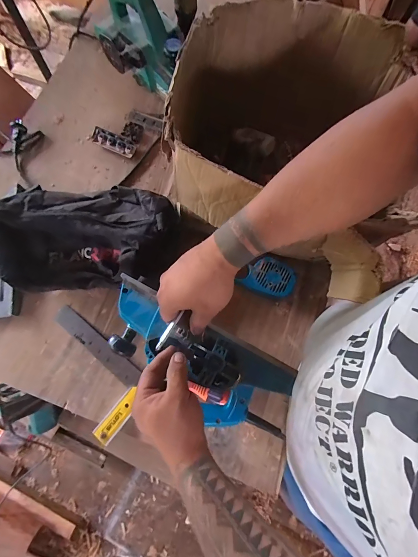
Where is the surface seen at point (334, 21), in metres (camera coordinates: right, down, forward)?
(0.217, -0.446, 0.493)

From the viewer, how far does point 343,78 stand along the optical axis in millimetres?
564

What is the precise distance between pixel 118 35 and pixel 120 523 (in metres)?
1.719

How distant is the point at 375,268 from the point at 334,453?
0.230 metres

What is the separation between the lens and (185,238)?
0.580m

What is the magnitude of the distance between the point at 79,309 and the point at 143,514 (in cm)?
111.6

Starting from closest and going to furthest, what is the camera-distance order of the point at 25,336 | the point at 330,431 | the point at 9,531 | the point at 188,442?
the point at 330,431 → the point at 188,442 → the point at 25,336 → the point at 9,531

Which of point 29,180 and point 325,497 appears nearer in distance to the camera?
point 325,497

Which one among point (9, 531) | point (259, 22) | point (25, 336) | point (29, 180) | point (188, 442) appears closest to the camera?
point (188, 442)

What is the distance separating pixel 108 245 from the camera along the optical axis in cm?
59.2

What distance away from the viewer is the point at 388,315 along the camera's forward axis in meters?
0.270

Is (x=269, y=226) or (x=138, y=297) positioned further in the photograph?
(x=138, y=297)

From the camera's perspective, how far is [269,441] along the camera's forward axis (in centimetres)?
54.9

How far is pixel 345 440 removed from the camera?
0.273 m

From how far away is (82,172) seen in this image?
699mm

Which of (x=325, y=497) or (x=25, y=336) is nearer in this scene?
(x=325, y=497)

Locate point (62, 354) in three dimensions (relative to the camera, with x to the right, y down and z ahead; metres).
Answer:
(-0.301, 0.156, 0.586)

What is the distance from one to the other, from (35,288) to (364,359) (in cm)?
55.8

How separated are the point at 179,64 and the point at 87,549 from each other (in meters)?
1.689

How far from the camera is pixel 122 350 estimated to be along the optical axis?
47.9 centimetres

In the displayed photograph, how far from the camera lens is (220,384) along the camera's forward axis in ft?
1.434

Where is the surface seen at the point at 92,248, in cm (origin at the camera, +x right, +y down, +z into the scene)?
(-24.2, -6.3, 58.8)

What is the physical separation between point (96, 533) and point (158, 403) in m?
1.324
